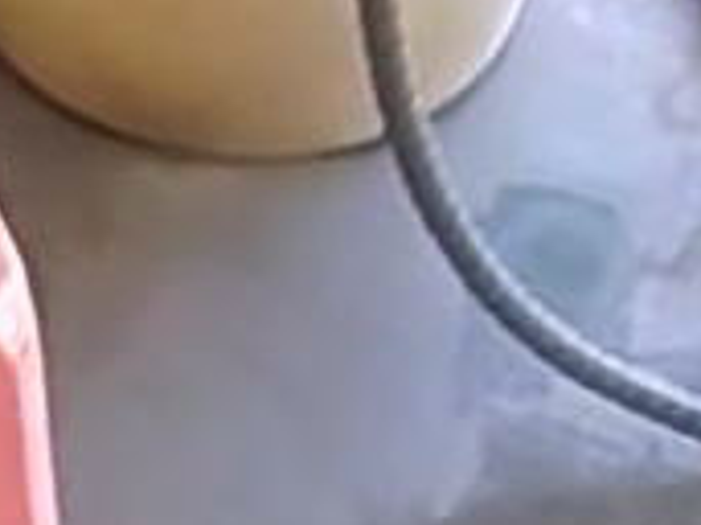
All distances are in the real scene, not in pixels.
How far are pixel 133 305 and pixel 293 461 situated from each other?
0.186 meters

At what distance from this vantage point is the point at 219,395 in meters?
1.760

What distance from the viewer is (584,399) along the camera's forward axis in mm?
1759

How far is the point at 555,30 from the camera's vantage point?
82.79 inches

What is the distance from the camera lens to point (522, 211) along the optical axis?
76.88 inches

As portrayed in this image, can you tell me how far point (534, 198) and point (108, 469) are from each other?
460 millimetres

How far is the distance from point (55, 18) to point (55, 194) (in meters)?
0.141

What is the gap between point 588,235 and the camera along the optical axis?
194.4 cm

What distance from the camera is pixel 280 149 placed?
185.6 centimetres

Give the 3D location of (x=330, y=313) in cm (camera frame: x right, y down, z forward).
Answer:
(-1.6, 3.9, 182.0)

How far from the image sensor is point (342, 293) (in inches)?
72.03

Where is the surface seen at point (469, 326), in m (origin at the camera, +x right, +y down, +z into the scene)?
(0.089, 0.048, 1.815)

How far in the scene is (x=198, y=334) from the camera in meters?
1.798

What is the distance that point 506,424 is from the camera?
1782 mm

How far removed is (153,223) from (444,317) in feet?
0.789

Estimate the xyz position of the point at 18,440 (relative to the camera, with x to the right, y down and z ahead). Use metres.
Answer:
(-0.179, 0.097, 1.279)

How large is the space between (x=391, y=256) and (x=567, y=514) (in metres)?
0.244

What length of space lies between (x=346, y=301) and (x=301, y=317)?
3.8 cm
